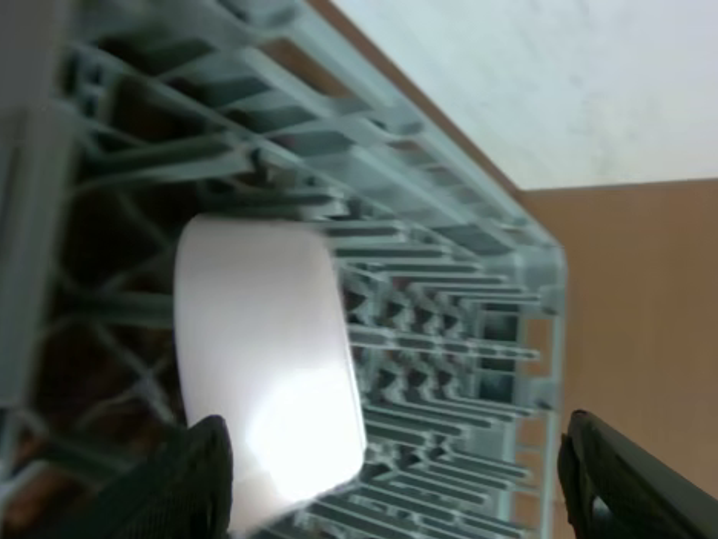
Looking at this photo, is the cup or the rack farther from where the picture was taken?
The rack.
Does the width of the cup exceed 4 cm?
Yes.
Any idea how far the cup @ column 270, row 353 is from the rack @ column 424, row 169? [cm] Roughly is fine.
18 cm.
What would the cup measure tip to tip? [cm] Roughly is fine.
10 cm.
